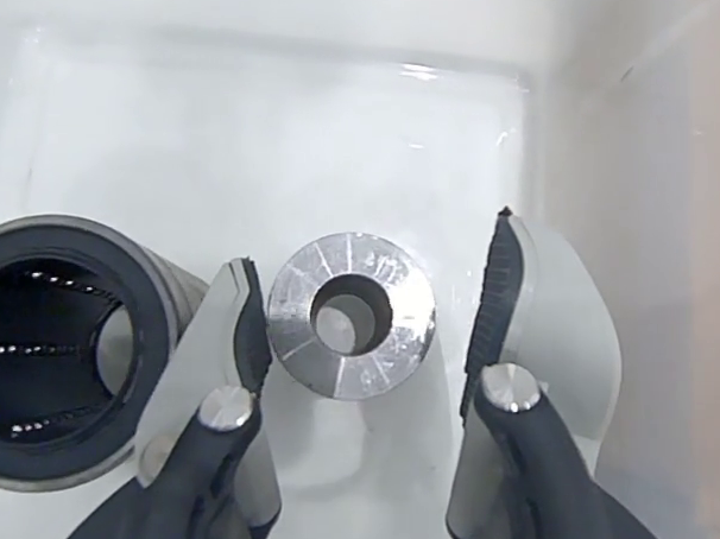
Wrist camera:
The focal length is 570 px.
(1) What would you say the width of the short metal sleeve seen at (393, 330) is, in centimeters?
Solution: Around 3.8cm across.
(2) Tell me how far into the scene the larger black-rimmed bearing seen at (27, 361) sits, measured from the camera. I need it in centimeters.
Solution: Maybe 12.5cm.
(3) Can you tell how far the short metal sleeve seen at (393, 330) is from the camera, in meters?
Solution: 0.128m from the camera.
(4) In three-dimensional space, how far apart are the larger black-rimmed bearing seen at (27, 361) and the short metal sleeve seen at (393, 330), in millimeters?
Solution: 82mm or so.
